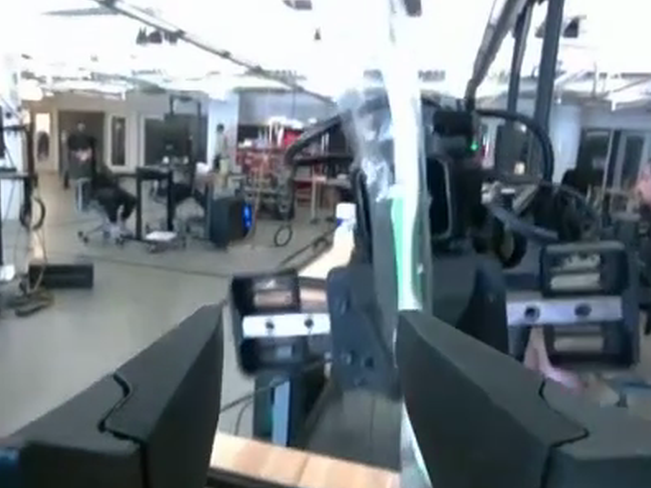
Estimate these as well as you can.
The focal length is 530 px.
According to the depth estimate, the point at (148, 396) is 0.07 metres from the camera.
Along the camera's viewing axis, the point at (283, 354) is 0.27 metres out.
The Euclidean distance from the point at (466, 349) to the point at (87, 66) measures 5.88 metres.
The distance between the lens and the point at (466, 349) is 0.09 metres.
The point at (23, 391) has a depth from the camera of 2.71 metres.
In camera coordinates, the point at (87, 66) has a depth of 5.13 metres.
